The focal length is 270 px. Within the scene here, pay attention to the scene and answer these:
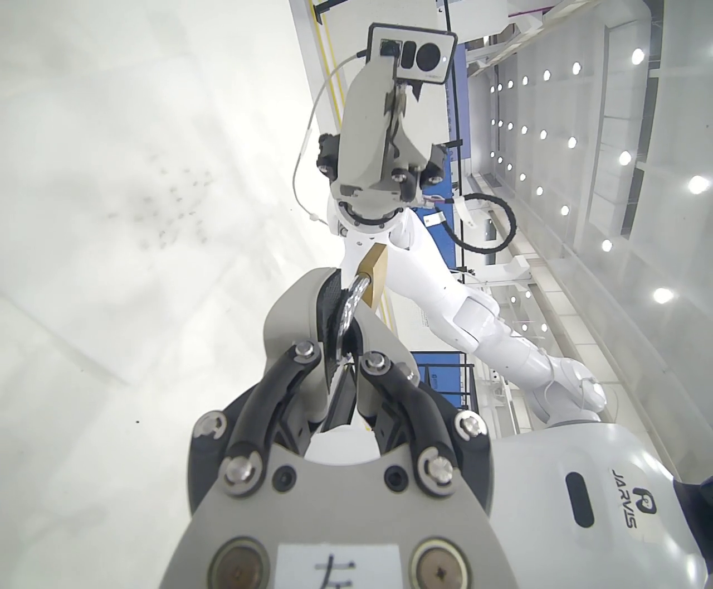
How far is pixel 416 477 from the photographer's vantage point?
6.1cm

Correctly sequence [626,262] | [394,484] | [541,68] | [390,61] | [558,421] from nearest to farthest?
1. [394,484]
2. [390,61]
3. [558,421]
4. [626,262]
5. [541,68]

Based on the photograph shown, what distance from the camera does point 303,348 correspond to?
0.090 meters

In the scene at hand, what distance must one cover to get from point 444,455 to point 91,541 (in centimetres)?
28.1

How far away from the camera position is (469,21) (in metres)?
4.004

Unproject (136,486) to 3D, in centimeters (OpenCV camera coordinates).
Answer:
(-18.0, 16.3, 21.2)

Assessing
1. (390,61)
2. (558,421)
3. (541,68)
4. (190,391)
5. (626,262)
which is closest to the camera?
(390,61)

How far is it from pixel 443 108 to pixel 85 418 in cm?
311.9

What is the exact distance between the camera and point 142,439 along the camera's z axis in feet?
0.722

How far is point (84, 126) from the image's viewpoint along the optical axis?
179 mm

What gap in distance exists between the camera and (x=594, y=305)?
4.801 meters

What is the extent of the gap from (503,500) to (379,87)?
1.666 ft

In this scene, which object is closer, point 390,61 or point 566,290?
point 390,61

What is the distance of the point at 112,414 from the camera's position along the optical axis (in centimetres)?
19.9

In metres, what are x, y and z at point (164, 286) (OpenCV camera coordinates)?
(-0.169, -0.008, 0.242)

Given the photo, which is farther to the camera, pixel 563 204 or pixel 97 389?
pixel 563 204

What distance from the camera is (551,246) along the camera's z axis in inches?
231.77

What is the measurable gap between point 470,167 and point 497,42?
8.621 ft

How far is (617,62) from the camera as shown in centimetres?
338.7

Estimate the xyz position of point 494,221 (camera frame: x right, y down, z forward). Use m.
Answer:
(3.672, -1.825, 6.542)

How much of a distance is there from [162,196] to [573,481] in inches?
24.38

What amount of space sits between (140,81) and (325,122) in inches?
104.09
